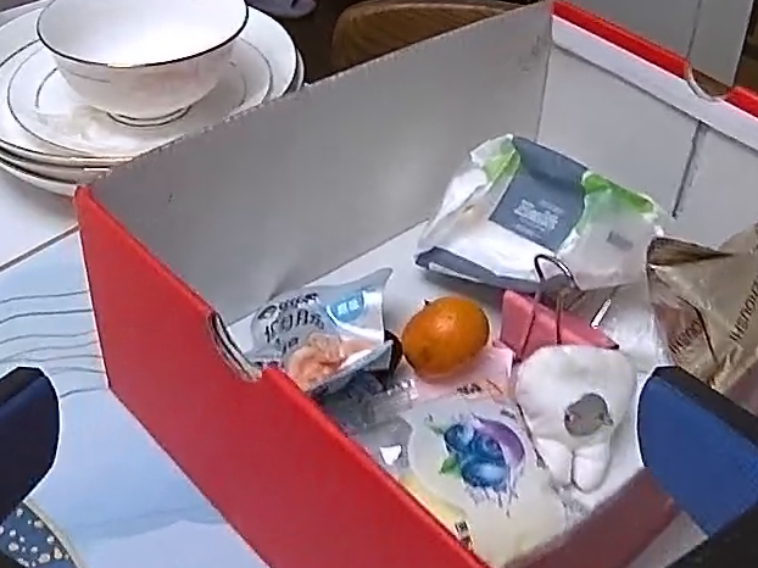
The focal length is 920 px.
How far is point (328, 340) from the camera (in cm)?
35.9
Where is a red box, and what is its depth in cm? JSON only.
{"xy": [322, 184], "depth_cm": 40.9}
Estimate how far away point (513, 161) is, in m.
0.413
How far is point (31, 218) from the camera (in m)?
0.471
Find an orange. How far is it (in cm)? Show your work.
Pixel: (444, 338)
Opposite edges: (412, 366), (478, 306)
Apparent size = √((478 - 412)² + (366 - 306)²) = 89 px
True size ≈ 3.6 cm
Distance = focal length × true size / apparent size = 920 × 3.6 / 89 = 37.2 cm
